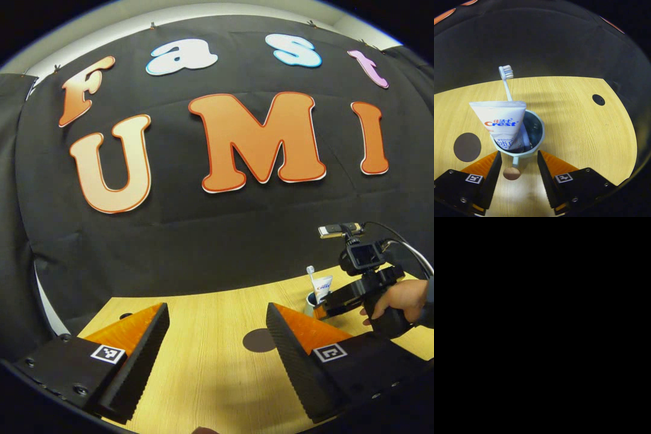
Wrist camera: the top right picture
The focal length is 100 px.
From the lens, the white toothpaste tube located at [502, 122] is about 7.2 centimetres away.
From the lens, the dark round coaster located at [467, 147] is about 17.1 centimetres away.
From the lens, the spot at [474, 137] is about 19.1 centimetres away.
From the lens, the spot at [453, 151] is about 14.9 centimetres away.
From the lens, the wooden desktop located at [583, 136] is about 23.2 centimetres away.
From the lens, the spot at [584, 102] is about 30.3 centimetres away.
